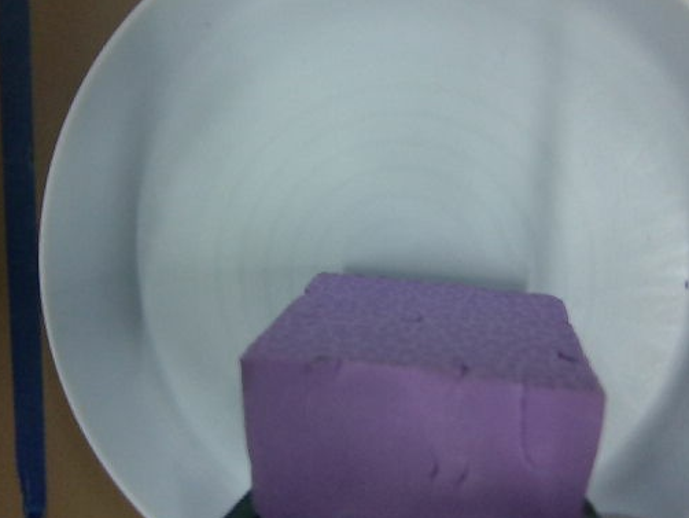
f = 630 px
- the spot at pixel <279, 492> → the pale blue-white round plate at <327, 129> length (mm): 92
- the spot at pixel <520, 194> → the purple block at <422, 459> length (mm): 79
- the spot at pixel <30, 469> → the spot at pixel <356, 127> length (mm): 147
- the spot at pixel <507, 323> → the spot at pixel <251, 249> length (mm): 74
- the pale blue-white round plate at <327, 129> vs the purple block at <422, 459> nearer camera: purple block
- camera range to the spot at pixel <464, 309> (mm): 148
